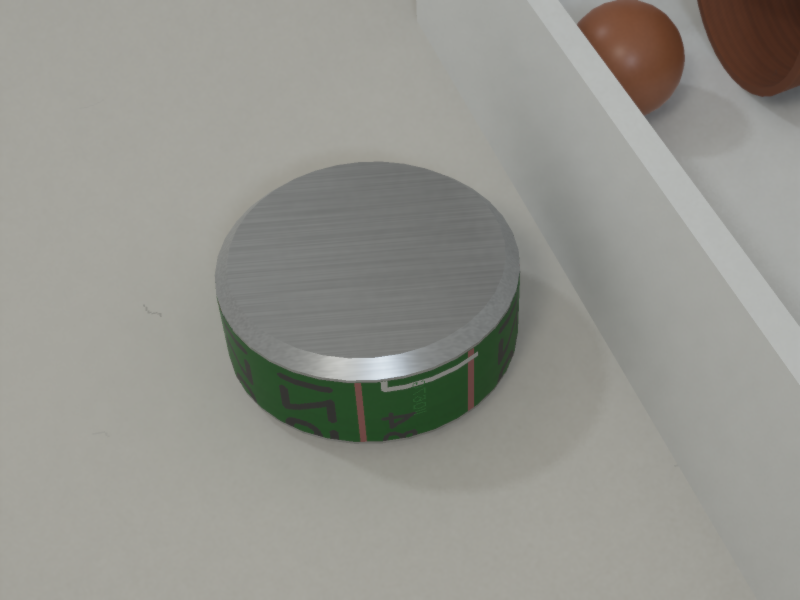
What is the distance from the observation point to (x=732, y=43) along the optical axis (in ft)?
1.487

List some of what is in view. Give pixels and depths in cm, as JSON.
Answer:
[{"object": "ball", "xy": [637, 49], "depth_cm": 40.6}]

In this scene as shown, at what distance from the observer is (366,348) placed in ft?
1.070

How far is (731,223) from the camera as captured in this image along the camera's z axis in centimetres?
39.8

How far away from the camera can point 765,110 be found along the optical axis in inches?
17.13

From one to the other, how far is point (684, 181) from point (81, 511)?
0.178 meters

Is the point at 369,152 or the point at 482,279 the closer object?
the point at 482,279

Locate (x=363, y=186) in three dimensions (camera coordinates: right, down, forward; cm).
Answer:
(-1.1, -3.3, 36.9)

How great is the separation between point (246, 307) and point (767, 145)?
192 millimetres

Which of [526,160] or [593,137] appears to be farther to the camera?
[526,160]

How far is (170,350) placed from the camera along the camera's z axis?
1.231ft

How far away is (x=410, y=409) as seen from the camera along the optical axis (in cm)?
33.5

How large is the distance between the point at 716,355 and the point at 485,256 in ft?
0.247

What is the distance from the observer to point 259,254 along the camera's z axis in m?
0.351

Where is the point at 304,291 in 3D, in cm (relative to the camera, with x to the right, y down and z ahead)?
(-2.6, -0.2, 34.1)

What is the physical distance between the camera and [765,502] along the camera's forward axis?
0.292m

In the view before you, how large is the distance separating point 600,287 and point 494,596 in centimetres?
9.7
